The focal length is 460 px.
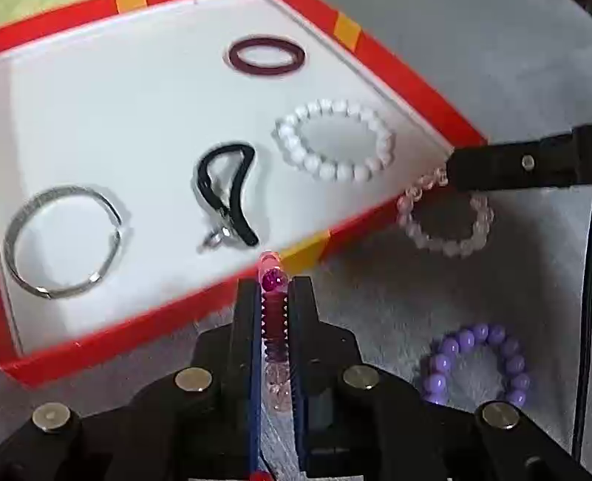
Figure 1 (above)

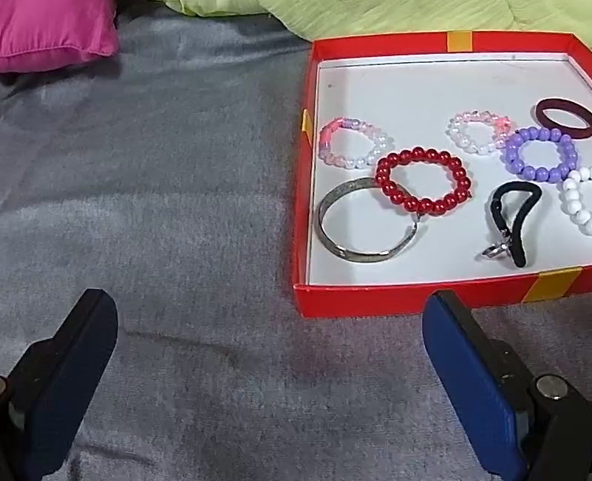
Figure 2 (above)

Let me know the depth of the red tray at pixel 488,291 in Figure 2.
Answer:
217 mm
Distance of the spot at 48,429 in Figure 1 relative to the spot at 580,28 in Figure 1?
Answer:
630 mm
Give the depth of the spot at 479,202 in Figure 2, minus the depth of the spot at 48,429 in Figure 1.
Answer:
208 mm
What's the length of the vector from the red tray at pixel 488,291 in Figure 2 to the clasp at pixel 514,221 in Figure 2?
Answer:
49 mm
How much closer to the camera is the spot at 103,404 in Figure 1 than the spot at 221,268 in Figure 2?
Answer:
101 mm
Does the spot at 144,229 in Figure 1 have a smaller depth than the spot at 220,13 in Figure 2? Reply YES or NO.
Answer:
YES
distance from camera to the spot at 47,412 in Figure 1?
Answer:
68 mm
